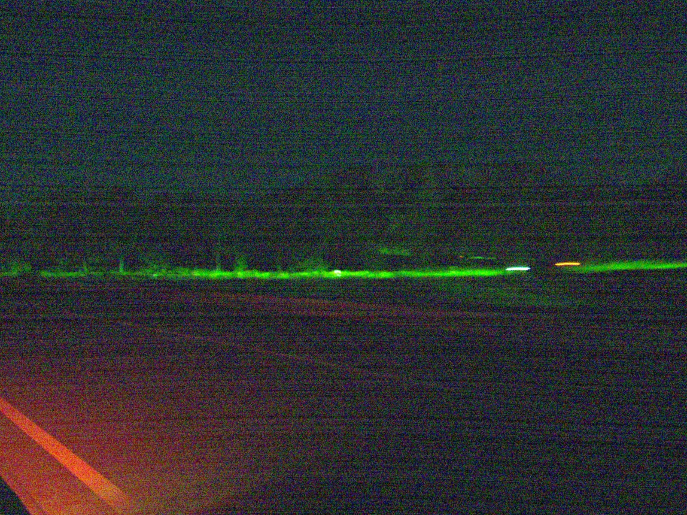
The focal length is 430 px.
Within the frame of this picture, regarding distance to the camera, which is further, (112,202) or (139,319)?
(112,202)

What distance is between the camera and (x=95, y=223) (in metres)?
61.9

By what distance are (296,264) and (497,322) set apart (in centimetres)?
5129

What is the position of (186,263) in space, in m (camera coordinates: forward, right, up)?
(73.00, -27.24, -0.96)

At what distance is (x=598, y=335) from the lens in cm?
505

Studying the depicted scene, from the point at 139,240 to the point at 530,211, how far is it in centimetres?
5508

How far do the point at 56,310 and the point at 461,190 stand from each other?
4984 centimetres

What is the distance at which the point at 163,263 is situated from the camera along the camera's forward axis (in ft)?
230

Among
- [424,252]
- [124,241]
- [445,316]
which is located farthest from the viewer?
[124,241]

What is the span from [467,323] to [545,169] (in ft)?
278

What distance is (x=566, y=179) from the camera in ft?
270

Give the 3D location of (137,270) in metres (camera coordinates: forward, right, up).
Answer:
(69.26, -34.18, -2.09)

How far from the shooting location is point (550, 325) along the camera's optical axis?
5394 millimetres

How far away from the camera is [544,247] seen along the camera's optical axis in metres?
69.9

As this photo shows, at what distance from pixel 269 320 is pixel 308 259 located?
46592 millimetres

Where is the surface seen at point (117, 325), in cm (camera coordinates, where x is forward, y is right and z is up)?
(1003, -545, -158)

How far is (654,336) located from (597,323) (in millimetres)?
526

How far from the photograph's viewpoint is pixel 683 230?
7940cm

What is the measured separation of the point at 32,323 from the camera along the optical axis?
406 inches

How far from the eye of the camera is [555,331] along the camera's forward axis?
529 centimetres

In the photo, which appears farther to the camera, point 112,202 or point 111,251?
point 112,202

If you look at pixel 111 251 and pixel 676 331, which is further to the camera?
pixel 111 251

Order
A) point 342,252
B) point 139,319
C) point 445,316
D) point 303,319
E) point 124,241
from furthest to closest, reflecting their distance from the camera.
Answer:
1. point 124,241
2. point 342,252
3. point 139,319
4. point 303,319
5. point 445,316
